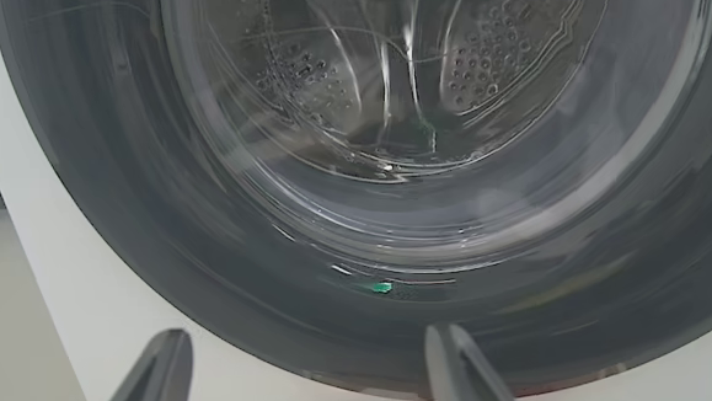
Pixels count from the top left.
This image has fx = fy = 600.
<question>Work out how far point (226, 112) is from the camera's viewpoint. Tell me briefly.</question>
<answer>Its depth is about 41.8 centimeters.</answer>
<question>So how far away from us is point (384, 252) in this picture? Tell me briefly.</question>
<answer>43.8 centimeters.</answer>
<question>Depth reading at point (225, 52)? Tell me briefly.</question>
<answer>The camera is 41.0 centimeters from point (225, 52).</answer>
